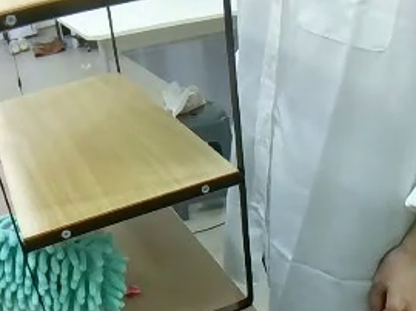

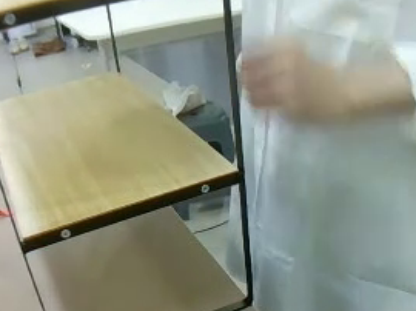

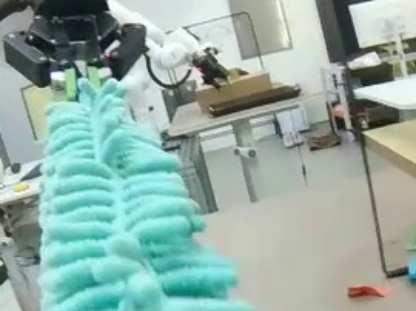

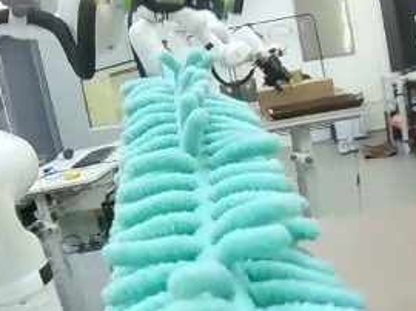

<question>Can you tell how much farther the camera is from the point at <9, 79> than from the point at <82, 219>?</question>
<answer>2.740 m</answer>
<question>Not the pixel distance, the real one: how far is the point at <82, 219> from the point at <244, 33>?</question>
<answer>1.083 m</answer>
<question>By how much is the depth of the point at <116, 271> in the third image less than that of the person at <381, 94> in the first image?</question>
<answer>0.412 m</answer>
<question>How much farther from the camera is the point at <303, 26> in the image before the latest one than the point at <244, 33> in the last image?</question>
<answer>3.869 m</answer>
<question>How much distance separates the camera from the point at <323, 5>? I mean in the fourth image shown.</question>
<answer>6.064 m</answer>
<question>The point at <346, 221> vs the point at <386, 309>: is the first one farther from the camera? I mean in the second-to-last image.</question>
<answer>yep</answer>
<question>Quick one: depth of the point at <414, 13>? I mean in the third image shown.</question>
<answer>5.119 m</answer>
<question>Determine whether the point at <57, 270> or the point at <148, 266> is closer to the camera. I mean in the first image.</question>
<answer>the point at <57, 270></answer>
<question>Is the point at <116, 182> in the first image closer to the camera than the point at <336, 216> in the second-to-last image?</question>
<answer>yep</answer>
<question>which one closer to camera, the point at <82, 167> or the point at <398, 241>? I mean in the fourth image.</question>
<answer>the point at <398, 241></answer>
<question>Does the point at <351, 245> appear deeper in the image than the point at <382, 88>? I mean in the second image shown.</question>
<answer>yep</answer>
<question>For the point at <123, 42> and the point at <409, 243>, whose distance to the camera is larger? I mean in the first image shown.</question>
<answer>the point at <123, 42></answer>
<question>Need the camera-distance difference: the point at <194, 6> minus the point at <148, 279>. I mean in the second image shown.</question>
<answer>1.470 m</answer>
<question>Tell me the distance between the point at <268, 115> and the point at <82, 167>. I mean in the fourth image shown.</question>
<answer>0.906 m</answer>
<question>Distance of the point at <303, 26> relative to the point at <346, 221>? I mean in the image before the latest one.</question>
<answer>5.821 m</answer>
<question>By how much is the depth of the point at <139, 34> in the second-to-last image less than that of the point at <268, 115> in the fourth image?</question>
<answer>1.875 m</answer>
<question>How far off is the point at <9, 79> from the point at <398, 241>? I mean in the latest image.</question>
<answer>4.958 m</answer>
